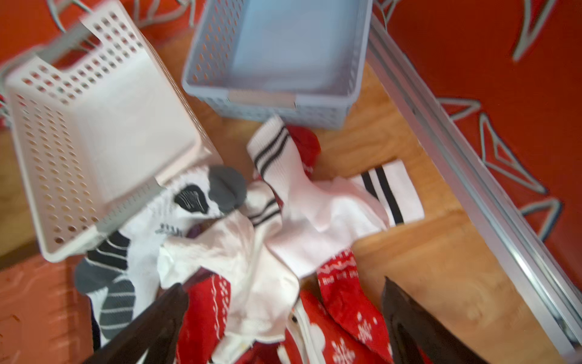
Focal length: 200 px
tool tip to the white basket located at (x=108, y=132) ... 412 millimeters
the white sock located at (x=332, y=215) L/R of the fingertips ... right
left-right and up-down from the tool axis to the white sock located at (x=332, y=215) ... 57 millimeters to the right, then 63 millimeters down
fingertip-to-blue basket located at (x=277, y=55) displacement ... 14 millimeters to the left, then 106 millimeters up, then 313 millimeters forward
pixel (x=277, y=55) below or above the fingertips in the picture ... above
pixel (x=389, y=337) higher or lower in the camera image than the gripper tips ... lower
